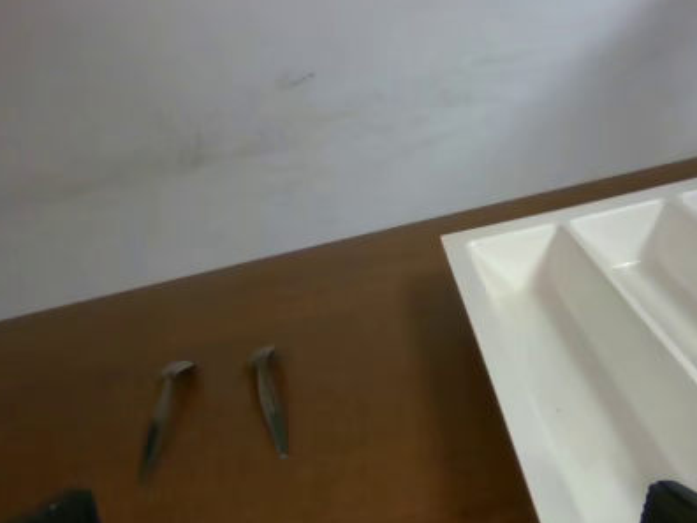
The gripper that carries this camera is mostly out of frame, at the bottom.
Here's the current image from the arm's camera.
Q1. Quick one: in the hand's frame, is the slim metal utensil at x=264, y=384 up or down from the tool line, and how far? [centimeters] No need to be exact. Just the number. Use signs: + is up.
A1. -16

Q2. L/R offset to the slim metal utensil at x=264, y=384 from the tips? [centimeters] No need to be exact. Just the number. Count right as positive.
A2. -8

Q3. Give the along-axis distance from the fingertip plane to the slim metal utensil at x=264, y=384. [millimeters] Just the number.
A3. 288

